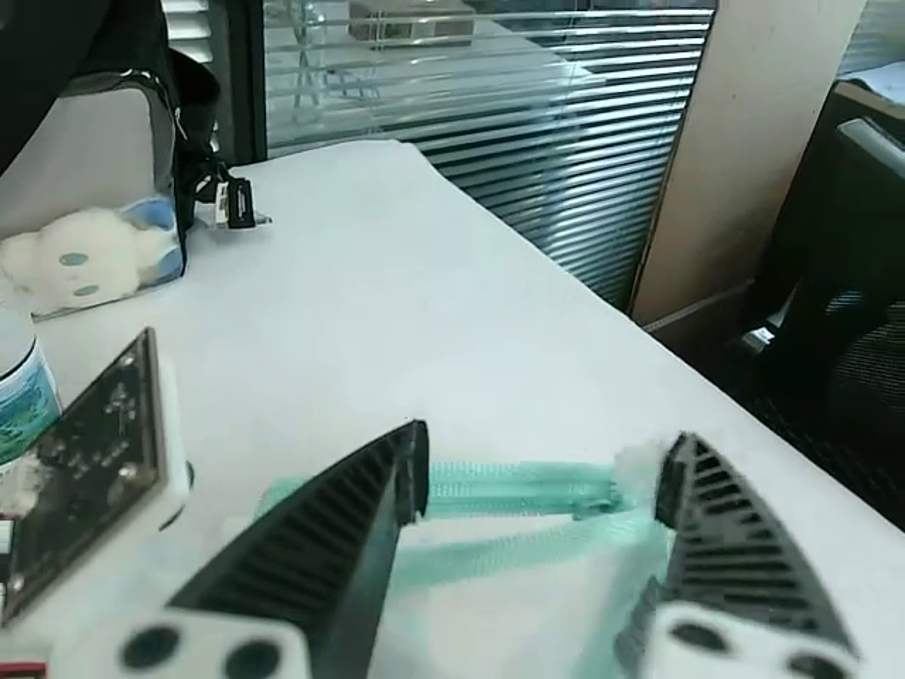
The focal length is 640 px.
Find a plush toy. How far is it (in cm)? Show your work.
Pixel: (92, 255)
Opposite edges: (78, 212), (96, 303)
Size in pixels = sqrt((96 - 78)**2 + (303 - 212)**2) = 93 px
True size ~ 6.9 cm
Depth = focal length * true size / size in pixels = 640 * 6.9 / 93 = 47.5 cm
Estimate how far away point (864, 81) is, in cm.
123.3
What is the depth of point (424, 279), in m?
0.568
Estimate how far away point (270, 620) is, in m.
0.081
